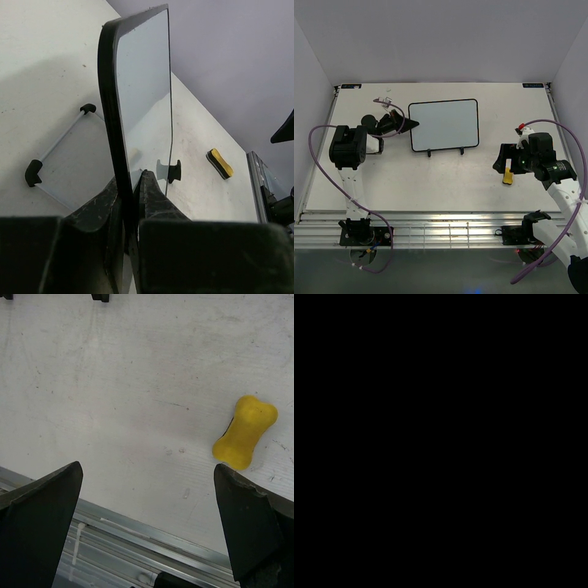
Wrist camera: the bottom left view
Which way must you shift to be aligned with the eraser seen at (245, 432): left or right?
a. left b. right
b
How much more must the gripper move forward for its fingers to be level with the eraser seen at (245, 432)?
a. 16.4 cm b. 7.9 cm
b
